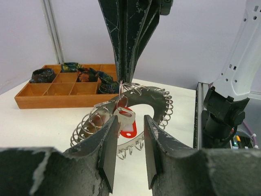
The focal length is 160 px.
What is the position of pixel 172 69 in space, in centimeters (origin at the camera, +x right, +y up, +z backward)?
(18.0, 12.4, -71.6)

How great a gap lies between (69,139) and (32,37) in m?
0.545

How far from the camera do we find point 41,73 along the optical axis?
611mm

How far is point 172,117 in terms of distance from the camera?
516 millimetres

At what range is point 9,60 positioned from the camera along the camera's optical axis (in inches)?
24.77

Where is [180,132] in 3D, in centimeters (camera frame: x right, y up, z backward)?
(13.9, -10.0, -46.5)

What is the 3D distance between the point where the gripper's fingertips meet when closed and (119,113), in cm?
2.5

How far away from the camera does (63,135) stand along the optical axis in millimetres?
443

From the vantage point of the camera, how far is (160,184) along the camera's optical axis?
6.9 cm

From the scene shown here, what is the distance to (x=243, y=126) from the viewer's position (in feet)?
1.575

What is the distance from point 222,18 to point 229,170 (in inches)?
26.66

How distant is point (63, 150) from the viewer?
403mm

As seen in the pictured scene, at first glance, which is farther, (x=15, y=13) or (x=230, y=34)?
(x=15, y=13)

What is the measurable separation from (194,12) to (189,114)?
370 millimetres

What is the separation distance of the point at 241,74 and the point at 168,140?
0.308 meters

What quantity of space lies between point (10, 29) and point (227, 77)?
2.497ft

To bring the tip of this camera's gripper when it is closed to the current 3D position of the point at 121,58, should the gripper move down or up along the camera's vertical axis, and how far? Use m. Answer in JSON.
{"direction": "up", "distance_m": 0.054}

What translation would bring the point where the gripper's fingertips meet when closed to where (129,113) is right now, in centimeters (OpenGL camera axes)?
(-0.1, 0.1, -2.4)

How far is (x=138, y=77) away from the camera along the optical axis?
78.9 cm

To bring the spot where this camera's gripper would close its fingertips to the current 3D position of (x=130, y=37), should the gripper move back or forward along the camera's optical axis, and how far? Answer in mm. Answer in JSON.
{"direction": "back", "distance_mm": 21}

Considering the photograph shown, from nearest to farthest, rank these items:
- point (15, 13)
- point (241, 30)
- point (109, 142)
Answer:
1. point (109, 142)
2. point (241, 30)
3. point (15, 13)

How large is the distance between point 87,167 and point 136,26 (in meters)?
0.108

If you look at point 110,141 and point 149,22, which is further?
point 149,22

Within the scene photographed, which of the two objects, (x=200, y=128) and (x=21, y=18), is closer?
(x=200, y=128)

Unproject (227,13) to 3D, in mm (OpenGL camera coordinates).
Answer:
(330, 294, -550)

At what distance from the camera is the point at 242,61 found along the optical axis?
0.303 metres

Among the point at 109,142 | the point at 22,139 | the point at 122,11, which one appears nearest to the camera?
the point at 109,142
